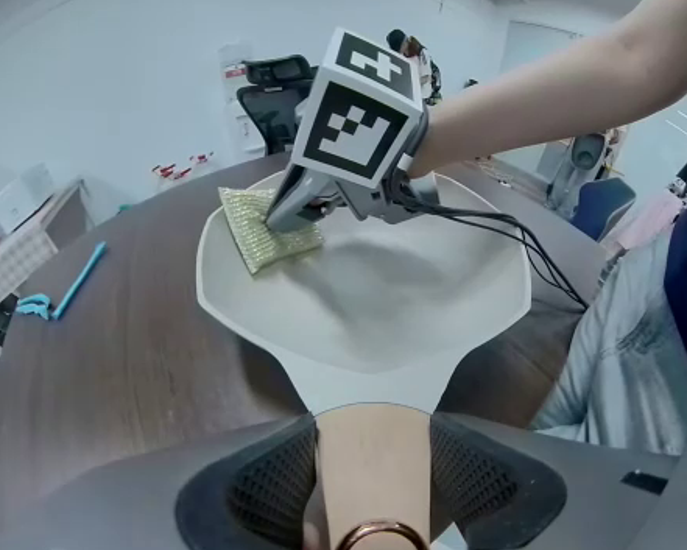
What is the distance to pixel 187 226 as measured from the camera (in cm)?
40.9

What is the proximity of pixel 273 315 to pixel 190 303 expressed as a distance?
0.431 feet

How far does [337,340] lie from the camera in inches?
8.90

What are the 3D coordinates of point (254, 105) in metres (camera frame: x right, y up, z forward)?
(-0.548, 1.024, 1.262)

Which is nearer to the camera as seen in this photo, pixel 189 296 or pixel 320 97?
pixel 320 97

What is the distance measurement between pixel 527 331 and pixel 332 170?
0.275 metres

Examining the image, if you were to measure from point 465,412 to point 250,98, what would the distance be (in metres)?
1.703

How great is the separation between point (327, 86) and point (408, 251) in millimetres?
228

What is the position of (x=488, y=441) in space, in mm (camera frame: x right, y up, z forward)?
(43, -50, 52)

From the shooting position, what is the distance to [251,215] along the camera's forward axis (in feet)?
0.847

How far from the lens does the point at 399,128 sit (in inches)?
5.22

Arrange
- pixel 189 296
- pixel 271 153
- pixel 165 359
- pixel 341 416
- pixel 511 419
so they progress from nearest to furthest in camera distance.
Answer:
pixel 341 416, pixel 511 419, pixel 165 359, pixel 189 296, pixel 271 153

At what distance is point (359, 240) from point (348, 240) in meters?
0.015

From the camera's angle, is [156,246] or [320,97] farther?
[156,246]

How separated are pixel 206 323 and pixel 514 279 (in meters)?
0.327

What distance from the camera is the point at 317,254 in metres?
0.311

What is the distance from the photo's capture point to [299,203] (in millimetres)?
218

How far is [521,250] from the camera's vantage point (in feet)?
0.619

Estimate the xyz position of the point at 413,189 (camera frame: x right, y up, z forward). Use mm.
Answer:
(64, 82, 212)

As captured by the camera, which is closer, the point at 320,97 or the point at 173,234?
the point at 320,97

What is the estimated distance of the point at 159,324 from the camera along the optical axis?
0.834 feet

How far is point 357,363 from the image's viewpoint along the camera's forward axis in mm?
207

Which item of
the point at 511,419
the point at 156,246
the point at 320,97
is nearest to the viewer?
the point at 320,97
